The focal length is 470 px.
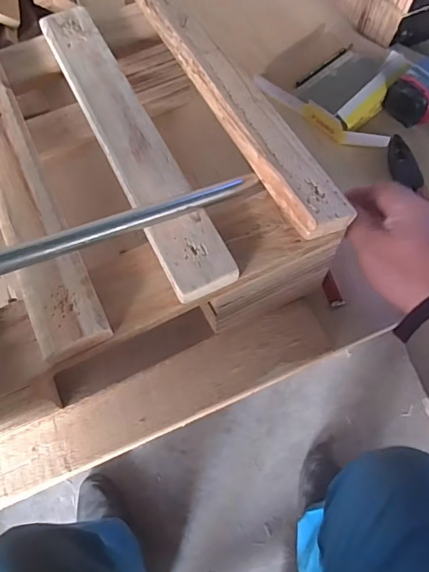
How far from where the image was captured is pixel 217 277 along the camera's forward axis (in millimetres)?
344

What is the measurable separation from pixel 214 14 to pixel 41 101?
288 millimetres

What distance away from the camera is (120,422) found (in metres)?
0.43

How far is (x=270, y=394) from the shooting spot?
1.13 m

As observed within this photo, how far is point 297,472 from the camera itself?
102.1cm

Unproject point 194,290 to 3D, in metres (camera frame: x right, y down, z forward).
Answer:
(-0.015, 0.003, 0.340)

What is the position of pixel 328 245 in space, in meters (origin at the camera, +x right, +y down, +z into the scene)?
(0.092, -0.034, 0.393)

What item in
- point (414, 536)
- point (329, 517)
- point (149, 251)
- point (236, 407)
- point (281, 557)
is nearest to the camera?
point (149, 251)

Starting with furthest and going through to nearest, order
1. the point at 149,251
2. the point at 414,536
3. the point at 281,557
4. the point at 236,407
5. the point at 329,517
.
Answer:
1. the point at 236,407
2. the point at 281,557
3. the point at 329,517
4. the point at 414,536
5. the point at 149,251

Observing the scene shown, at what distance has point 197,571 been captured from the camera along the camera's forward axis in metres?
0.96

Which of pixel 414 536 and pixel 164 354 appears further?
pixel 414 536

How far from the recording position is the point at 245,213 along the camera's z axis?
386 millimetres

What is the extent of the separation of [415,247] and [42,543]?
0.47m

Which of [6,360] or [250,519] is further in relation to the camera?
[250,519]

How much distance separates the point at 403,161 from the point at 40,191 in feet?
1.34

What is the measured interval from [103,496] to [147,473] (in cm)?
10.8

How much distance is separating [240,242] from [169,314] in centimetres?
8.1

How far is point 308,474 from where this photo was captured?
39.32 inches

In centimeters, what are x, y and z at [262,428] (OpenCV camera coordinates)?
(10.1, 30.8, 107.2)

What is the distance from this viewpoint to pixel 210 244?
13.97 inches

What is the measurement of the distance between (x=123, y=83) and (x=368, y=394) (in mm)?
864

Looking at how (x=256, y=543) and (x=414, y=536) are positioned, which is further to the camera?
(x=256, y=543)

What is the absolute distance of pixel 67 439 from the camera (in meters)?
0.42
